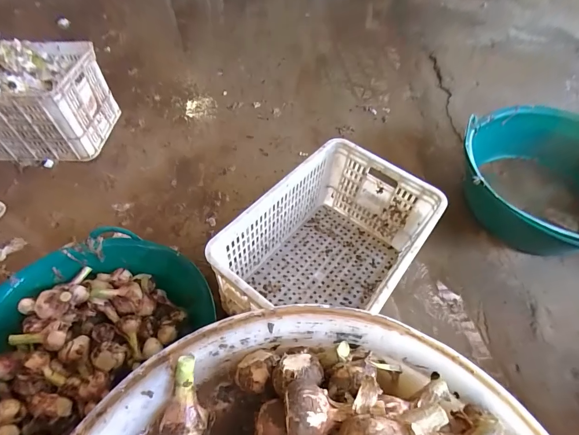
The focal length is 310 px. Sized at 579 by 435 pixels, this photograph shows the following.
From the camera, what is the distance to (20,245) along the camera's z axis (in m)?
1.029

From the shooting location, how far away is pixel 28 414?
65.7 centimetres

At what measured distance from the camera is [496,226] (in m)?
0.988

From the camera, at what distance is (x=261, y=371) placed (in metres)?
0.388

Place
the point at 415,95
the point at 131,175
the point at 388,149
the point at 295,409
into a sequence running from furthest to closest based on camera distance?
the point at 415,95, the point at 388,149, the point at 131,175, the point at 295,409

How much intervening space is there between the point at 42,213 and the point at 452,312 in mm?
1434

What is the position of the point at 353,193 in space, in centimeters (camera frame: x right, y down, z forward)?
(21.1, -8.0, 102.0)

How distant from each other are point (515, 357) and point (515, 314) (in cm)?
12.9

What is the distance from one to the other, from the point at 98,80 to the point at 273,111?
2.534ft

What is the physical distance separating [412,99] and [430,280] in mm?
1058

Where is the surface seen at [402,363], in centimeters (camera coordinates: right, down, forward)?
(15.5, 19.9, 42.5)

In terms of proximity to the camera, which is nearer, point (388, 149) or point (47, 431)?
point (47, 431)

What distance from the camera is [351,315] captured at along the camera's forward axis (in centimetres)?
44.2

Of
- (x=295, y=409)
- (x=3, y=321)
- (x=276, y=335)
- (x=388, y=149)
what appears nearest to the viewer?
(x=295, y=409)

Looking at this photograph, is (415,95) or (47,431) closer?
(47,431)

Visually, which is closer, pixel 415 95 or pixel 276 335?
pixel 276 335

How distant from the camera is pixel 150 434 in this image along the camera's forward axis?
0.388m

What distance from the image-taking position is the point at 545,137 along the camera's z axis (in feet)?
3.538

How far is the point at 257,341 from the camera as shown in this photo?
1.373 feet

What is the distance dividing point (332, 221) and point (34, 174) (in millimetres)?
1187

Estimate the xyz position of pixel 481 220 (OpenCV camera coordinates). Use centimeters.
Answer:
(63.0, 1.1, 102.0)

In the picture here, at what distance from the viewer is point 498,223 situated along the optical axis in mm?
974

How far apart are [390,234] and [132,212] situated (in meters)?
0.903
